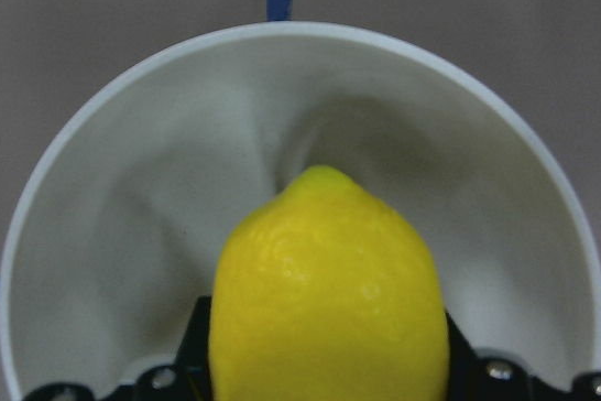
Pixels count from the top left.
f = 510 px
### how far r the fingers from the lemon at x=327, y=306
2.0 inches

